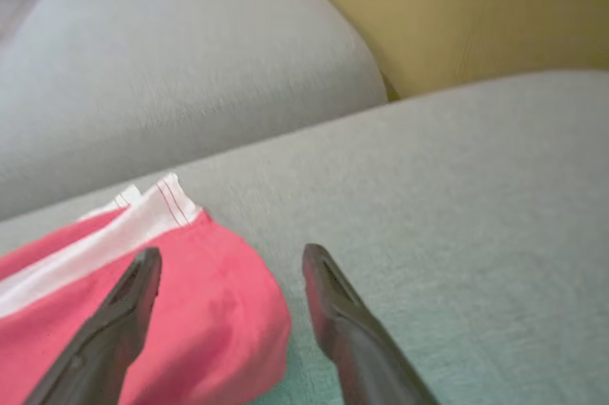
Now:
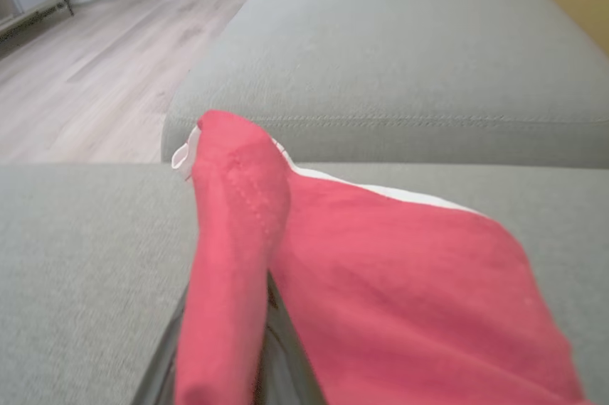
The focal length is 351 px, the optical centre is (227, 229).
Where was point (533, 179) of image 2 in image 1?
[239, 161]
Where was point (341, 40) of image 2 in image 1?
[93, 55]
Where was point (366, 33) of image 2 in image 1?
[116, 41]
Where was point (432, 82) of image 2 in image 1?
[178, 78]
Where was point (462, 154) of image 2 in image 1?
[226, 139]
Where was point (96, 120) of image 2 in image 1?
out of view
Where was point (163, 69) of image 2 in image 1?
out of view
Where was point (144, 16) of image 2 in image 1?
out of view
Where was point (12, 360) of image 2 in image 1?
out of view
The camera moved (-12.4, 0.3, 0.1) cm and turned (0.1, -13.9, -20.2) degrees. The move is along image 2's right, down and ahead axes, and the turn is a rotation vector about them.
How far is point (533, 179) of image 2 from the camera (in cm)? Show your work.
Match in image 1: (239, 161)
Lens distortion: too large to triangulate
Depth ~ 22.6 cm
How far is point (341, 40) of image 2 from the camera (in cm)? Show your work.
Match in image 1: (93, 55)
Lens distortion: small
Corrected for the turn = (93, 55) rotated by (-0.1, 13.9, 20.2) degrees = (246, 43)
Disparity in x = 246 - 341 = -95 px
Pixels from centre = 246 - 227 = 19 px
Depth = (focal length * move right - pixels from centre * move ahead) / disparity = (351 * (-12.4) - 19 * 0.1) / (-95) = (-4352.4 - 1.9) / (-95) = -4354.3 / (-95) = 45.8 cm
